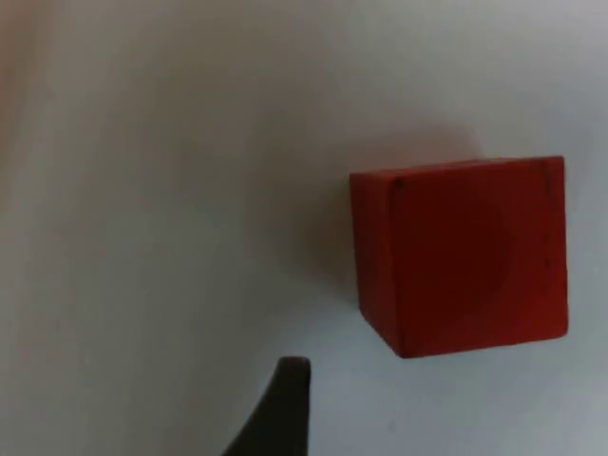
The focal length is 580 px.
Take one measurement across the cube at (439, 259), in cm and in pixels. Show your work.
Actual size ≈ 6.6 cm
Edge pixels: (356, 266), (566, 249)
Apparent size = √((566 − 356)² + (266 − 249)²) = 211 px
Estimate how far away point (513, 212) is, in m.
0.158
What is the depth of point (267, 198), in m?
0.200
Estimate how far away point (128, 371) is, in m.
0.201
